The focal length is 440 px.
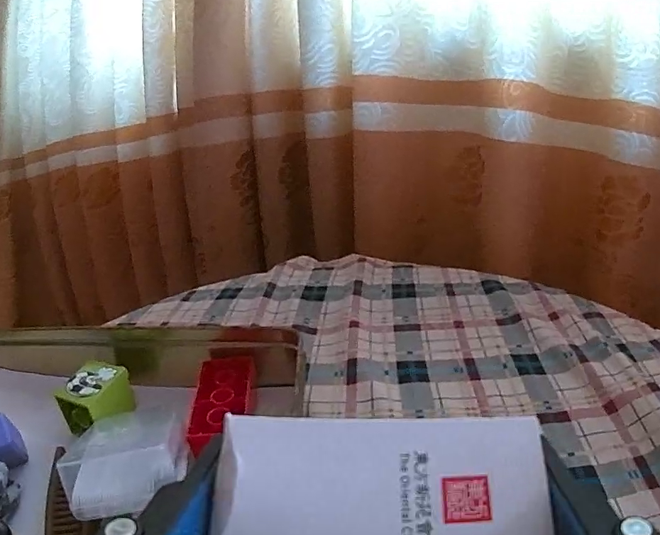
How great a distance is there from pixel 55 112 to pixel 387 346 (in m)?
0.95

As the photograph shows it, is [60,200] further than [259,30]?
Yes

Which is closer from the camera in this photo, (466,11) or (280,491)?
(280,491)

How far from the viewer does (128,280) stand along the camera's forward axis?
0.84 m

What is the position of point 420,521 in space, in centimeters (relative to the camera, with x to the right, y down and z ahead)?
(1.8, 5.2, 7.7)

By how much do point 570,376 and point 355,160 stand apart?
34.4 cm

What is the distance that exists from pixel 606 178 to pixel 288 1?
448 mm

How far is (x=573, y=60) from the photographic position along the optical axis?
0.41 metres

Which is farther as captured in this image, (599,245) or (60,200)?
(60,200)

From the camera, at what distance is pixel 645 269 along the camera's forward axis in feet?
1.27

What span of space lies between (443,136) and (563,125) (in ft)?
0.47

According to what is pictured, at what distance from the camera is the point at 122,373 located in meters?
0.23

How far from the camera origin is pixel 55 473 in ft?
0.56

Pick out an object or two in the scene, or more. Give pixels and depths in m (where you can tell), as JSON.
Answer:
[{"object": "green cube", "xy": [97, 397], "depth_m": 0.211}, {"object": "clear plastic box", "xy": [125, 468]}, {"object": "plaid tablecloth", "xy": [463, 354], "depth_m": 0.292}, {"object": "red brick", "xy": [221, 404]}, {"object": "white box", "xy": [377, 503], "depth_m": 0.080}, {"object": "gold tin tray", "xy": [136, 336], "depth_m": 0.256}]

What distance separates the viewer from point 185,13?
0.55m

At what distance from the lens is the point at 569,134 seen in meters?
0.42

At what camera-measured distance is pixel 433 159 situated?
1.645ft

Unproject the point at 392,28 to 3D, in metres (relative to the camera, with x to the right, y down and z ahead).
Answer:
(0.061, -0.273, 0.434)
